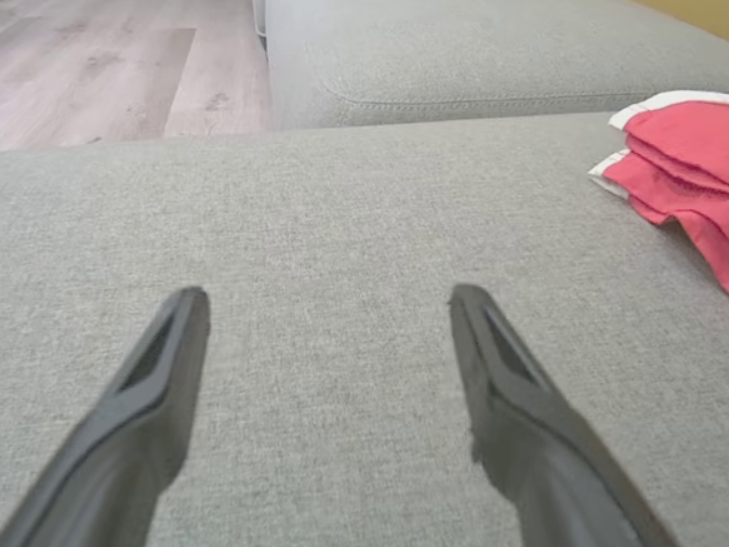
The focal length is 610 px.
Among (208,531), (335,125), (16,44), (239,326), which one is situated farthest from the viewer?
(16,44)

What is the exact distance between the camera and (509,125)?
0.428m

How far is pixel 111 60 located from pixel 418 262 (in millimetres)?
1886

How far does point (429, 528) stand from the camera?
168mm

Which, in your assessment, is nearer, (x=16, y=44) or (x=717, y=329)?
(x=717, y=329)

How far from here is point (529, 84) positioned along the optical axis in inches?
24.34

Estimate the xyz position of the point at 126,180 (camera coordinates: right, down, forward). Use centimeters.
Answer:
(-13.3, -5.2, 33.2)

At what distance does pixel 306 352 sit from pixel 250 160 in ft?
0.581

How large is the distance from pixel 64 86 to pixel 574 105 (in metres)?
1.484

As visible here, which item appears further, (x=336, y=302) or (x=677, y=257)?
(x=677, y=257)

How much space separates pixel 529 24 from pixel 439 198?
1.648ft

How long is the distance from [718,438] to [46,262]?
263mm

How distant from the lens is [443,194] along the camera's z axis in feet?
1.032

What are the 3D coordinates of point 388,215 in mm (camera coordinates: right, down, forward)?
(11, -28, 295)

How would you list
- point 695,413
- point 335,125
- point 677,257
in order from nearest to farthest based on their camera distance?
point 695,413
point 677,257
point 335,125

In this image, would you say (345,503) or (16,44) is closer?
(345,503)

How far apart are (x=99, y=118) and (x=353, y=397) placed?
145.4 cm

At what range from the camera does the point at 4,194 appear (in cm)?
31.9

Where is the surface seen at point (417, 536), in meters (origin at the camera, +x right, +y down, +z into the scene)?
(0.014, 0.071, 0.166)

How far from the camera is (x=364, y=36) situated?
2.319 feet

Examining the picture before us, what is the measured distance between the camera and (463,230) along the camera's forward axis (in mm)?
283

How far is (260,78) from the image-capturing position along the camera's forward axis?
67.49 inches

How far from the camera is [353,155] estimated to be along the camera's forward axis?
0.365 m
